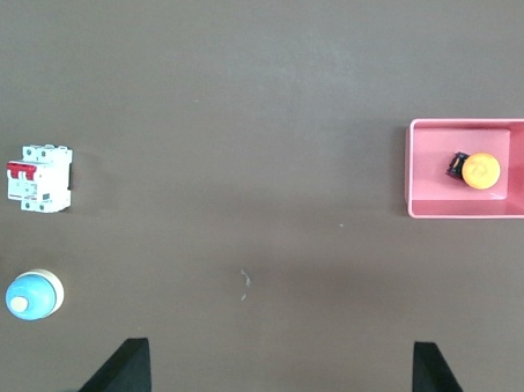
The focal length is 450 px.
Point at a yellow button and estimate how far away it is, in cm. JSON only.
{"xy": [480, 171], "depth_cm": 47.5}
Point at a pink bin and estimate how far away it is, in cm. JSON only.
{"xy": [434, 194], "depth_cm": 56.1}
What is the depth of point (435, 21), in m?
0.53
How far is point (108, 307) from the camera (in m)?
0.59
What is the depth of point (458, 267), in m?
0.57
